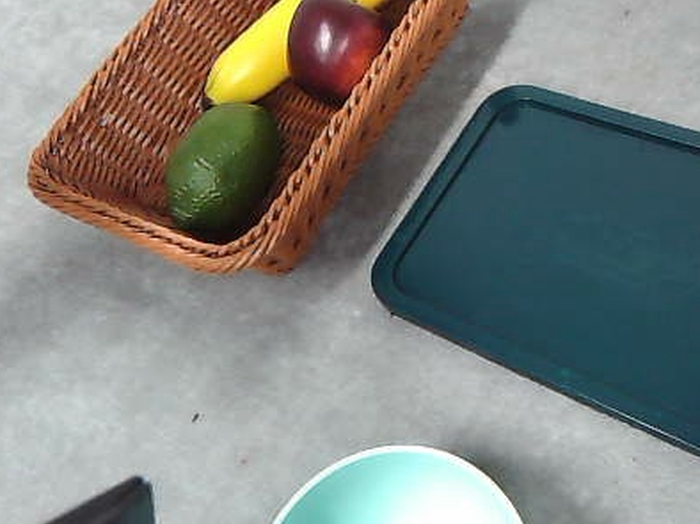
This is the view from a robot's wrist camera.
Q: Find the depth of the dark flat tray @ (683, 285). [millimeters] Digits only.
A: 382
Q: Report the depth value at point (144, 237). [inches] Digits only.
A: 17.6
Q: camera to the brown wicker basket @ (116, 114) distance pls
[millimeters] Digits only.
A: 540
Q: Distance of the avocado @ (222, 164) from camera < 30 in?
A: Yes
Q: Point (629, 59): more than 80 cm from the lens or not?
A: No
